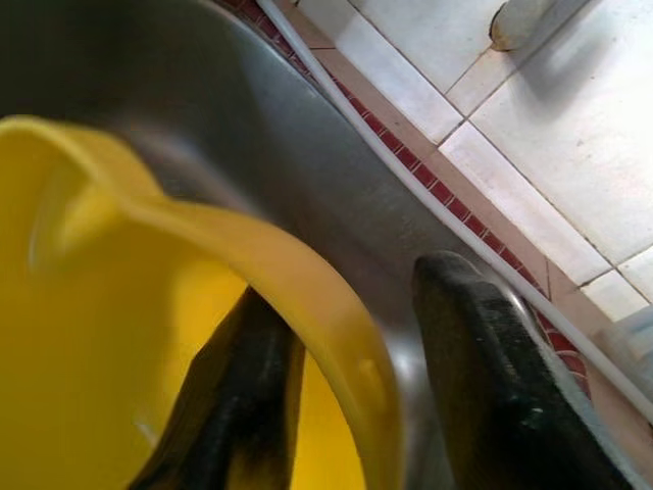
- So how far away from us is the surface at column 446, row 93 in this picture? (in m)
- 0.370 m
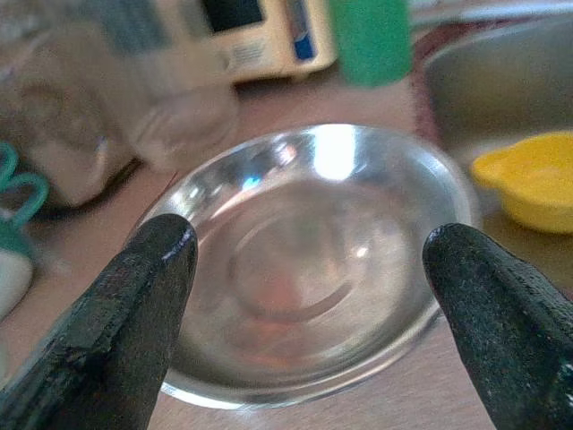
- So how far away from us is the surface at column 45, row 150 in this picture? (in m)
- 0.236 m
